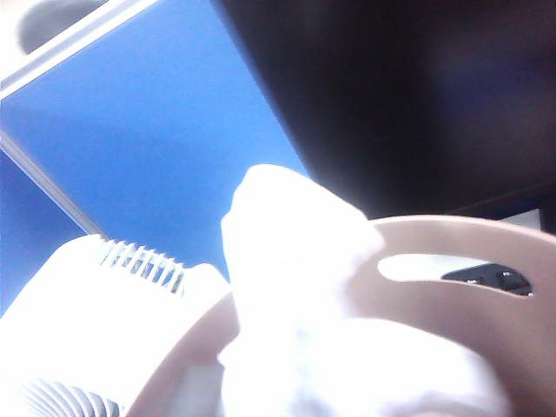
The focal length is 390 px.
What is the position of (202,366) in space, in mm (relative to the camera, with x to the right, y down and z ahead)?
(-39, 74, 187)

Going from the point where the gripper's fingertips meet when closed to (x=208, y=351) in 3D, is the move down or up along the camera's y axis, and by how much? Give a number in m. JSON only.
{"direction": "down", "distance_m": 0.030}

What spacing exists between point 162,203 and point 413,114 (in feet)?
1.237

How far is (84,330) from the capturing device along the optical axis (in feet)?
1.009

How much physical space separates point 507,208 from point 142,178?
419 mm

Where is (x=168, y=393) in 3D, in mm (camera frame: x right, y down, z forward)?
(-52, 82, 175)

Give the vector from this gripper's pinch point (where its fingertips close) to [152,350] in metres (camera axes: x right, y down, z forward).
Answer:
(-0.099, 0.077, 0.227)

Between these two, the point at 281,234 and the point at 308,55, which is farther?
the point at 308,55

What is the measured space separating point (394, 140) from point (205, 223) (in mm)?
337

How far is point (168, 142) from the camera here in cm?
48.1

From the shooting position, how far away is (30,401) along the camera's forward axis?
31.2 cm

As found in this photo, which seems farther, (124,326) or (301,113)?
(124,326)

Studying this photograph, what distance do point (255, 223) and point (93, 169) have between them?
0.431 metres

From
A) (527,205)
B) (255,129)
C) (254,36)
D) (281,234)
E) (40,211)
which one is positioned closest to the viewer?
(281,234)

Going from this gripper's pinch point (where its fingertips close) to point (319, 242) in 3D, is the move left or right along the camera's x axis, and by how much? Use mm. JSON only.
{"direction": "right", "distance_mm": 24}

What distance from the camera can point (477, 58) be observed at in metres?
0.243

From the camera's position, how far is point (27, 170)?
1.704 ft

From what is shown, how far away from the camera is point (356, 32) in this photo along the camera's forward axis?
0.238m

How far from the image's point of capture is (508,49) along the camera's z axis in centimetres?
23.8

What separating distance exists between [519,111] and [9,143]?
561 millimetres

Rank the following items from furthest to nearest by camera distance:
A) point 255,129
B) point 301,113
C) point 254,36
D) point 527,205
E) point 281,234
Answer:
point 255,129 → point 527,205 → point 301,113 → point 254,36 → point 281,234

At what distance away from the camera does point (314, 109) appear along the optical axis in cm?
27.4

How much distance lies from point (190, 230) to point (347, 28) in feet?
1.300

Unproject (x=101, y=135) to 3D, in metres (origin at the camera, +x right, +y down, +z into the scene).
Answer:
(-0.226, -0.092, 0.486)

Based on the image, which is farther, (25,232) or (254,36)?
(25,232)

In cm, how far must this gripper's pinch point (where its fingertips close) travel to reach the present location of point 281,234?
7.5

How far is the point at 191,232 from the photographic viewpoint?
56.7 cm
